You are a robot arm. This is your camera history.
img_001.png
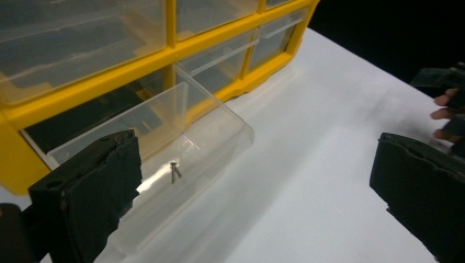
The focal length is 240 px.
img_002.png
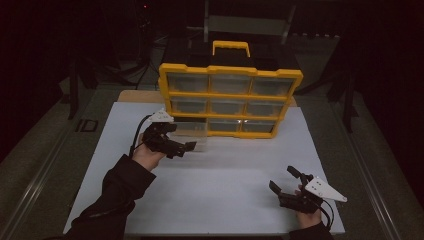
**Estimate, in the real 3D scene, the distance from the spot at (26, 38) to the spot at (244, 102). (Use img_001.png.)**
25.9 cm

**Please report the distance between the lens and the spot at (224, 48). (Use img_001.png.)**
24.3 cm

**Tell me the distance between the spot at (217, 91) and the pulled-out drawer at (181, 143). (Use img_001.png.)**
8.3 cm

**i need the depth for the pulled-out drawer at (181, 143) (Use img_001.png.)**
28.3 cm

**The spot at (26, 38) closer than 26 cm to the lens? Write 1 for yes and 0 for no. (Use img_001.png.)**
1

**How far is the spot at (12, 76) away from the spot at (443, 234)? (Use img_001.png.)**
19.2 cm

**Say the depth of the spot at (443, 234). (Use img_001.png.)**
6.2 cm

